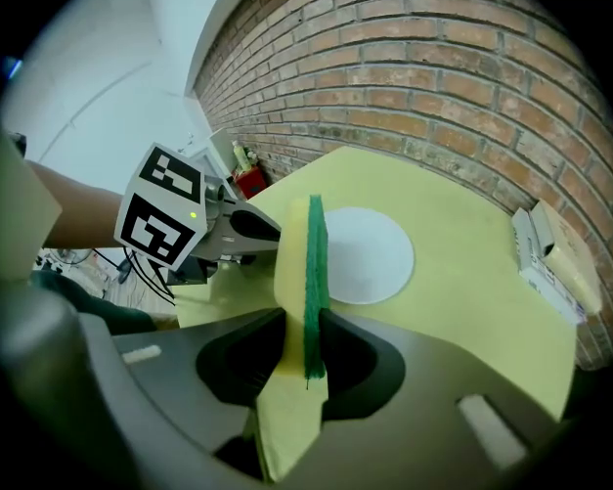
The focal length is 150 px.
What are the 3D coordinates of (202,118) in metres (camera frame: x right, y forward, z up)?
(-1.313, 1.266, 1.581)

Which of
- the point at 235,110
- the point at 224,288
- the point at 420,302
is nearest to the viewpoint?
the point at 420,302

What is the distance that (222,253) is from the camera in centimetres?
13.6

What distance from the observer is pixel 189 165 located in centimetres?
11.4

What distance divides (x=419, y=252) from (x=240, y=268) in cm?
26.9

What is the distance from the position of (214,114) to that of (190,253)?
1.815m

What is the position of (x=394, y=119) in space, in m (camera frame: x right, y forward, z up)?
(0.224, 0.269, 0.312)

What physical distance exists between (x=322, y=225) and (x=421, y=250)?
16.5 centimetres

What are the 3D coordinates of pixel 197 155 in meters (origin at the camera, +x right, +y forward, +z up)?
(-1.274, 1.326, 1.043)

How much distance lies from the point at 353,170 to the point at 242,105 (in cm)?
90.5

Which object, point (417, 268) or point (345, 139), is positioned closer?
point (417, 268)

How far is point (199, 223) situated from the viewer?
0.314ft

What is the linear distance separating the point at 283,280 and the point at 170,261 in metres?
0.105

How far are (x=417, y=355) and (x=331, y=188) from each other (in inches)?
12.03

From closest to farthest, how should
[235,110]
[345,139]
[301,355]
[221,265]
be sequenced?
1. [301,355]
2. [221,265]
3. [345,139]
4. [235,110]

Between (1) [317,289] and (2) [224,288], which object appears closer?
(1) [317,289]

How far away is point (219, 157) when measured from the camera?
87.2 centimetres

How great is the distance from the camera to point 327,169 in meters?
0.350

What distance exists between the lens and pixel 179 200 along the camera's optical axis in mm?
89

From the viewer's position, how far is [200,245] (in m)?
0.122

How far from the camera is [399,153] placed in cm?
32.4

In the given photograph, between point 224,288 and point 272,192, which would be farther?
point 272,192

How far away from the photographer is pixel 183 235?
0.307ft
